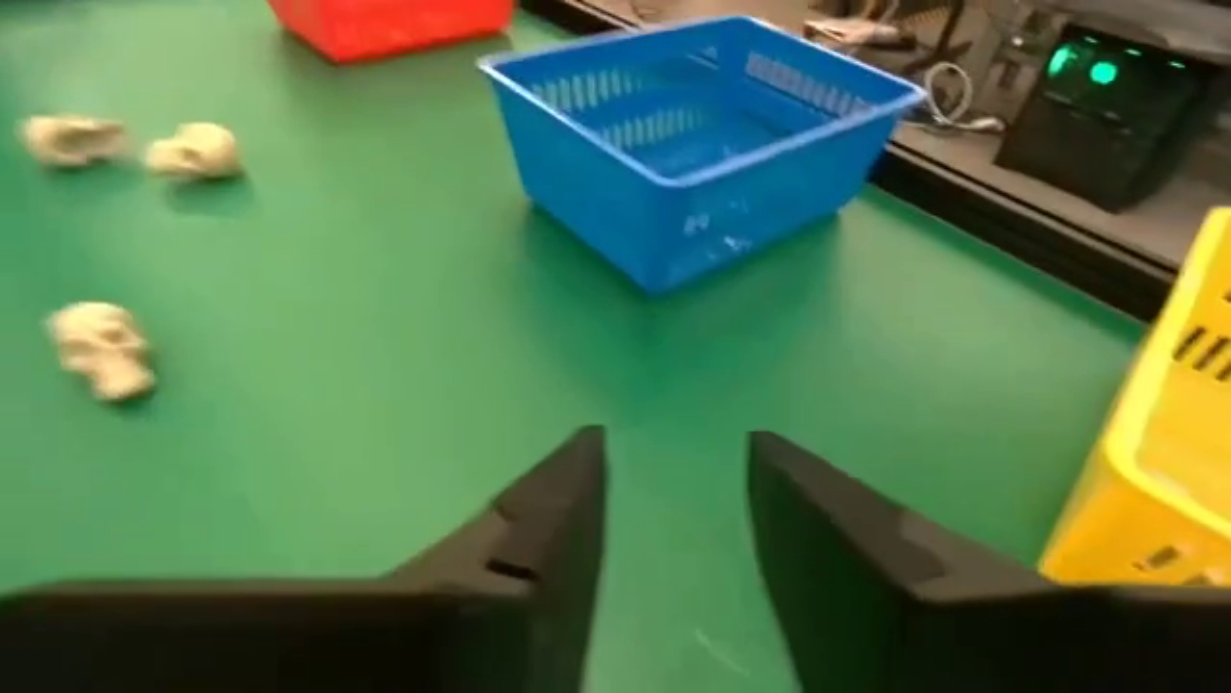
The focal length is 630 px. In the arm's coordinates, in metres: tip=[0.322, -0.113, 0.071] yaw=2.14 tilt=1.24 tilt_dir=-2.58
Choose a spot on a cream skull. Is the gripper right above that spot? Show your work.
Cream skull: pixel (100, 343)
Going straight down, the gripper lands at: (661, 622)
Gap right in the image ~ -0.161 m
Gap up in the image ~ 0.065 m
Image right, in the arm's axes = (cos(yaw), sin(yaw)) = (cos(2.14), sin(2.14)) = (-0.539, 0.842)
Image up, in the arm's axes = (-sin(yaw), cos(yaw)) = (-0.842, -0.539)
Move = gap right * image right + gap up * image up = -0.161 * (-0.539, 0.842) + 0.065 * (-0.842, -0.539) = (0.032, -0.171) m
New position = tip + move = (0.322, -0.113) + (0.032, -0.171) = (0.354, -0.284) m
Length of the move = sqrt(0.032**2 + (-0.171)**2) = 0.174 m
Lined up (within 0.02 m)? 0.174 >= 0.02, so no
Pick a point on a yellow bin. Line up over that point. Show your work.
Yellow bin: pixel (1143, 530)
Going straight down, the gripper lands at: (661, 622)
Gap right in the image ~ 0.097 m
Gap up in the image ~ 0.002 m
Image right, in the arm's axes = (cos(yaw), sin(yaw)) = (cos(2.14), sin(2.14)) = (-0.539, 0.842)
Image up, in the arm's axes = (-sin(yaw), cos(yaw)) = (-0.842, -0.539)
Move = gap right * image right + gap up * image up = 0.097 * (-0.539, 0.842) + 0.002 * (-0.842, -0.539) = (-0.054, 0.081) m
New position = tip + move = (0.322, -0.113) + (-0.054, 0.081) = (0.268, -0.032) m
Length of the move = sqrt((-0.054)**2 + 0.081**2) = 0.097 m
Lined up already (within 0.02 m)? 0.097 >= 0.02, so no
